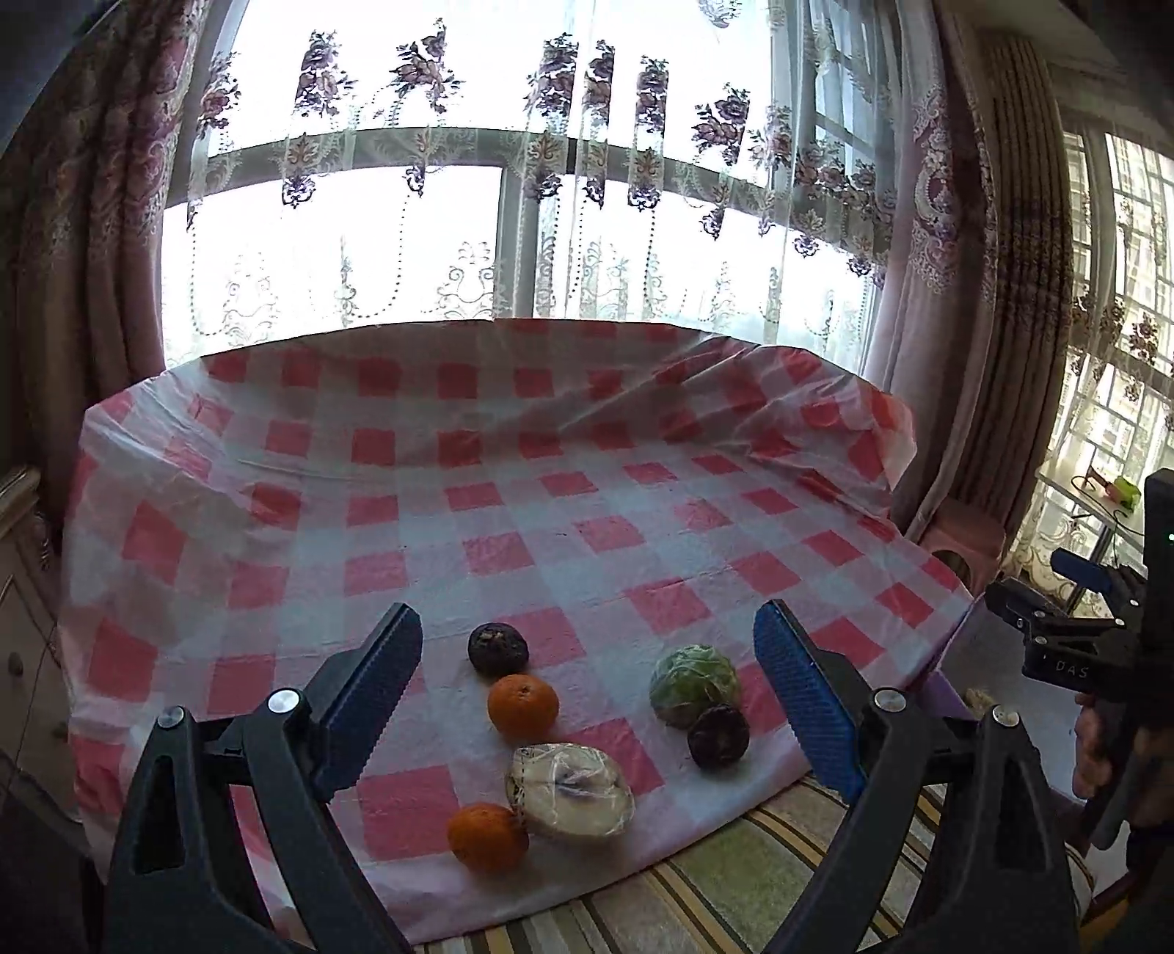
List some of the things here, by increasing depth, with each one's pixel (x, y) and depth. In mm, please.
orange fruit: [487, 838]; 155 mm
plastic-wrapped cut melon: [564, 790]; 181 mm
orange fruit: [522, 707]; 229 mm
green cabbage: [692, 679]; 255 mm
red checkered tablecloth: [620, 496]; 520 mm

